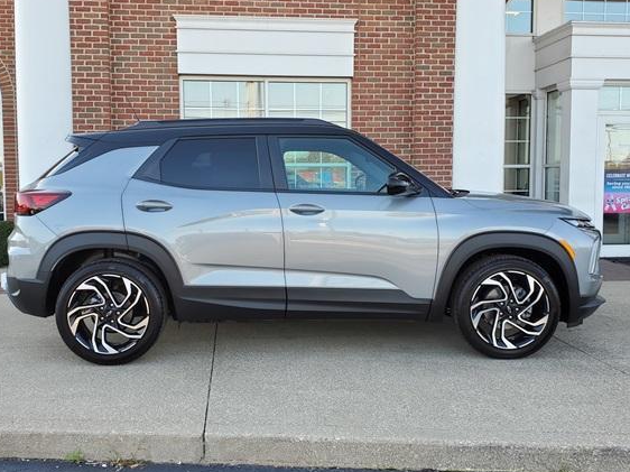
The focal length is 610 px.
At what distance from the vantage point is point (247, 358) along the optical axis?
4.77 m

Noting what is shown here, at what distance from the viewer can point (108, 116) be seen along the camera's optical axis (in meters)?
7.92

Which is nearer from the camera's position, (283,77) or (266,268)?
(266,268)

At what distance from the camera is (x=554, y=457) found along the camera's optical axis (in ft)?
10.8

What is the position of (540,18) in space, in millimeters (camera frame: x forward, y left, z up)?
(10070, -3719, 3581)

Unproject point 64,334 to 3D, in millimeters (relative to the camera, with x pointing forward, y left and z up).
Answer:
(4442, 1835, -722)

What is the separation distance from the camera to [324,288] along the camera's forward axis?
14.8 ft

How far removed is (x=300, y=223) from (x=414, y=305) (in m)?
1.04

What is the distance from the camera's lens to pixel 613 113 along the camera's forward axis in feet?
31.3

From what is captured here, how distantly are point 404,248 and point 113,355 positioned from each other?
2294mm

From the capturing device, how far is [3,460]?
337 centimetres

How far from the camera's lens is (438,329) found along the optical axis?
5.65 m

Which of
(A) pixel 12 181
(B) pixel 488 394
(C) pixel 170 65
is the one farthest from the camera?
(A) pixel 12 181

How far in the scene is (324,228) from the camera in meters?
4.46

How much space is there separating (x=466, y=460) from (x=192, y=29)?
666 cm

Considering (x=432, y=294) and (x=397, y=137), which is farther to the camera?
(x=397, y=137)

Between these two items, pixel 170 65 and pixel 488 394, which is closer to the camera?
pixel 488 394

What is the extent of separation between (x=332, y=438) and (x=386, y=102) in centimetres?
602

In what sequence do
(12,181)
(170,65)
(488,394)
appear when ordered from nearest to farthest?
(488,394) → (170,65) → (12,181)

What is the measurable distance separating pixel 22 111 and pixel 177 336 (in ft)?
13.4

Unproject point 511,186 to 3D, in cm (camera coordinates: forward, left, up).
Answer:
(1041, -335, 84)

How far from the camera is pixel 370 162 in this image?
15.2 feet

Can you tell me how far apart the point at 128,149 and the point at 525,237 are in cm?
304
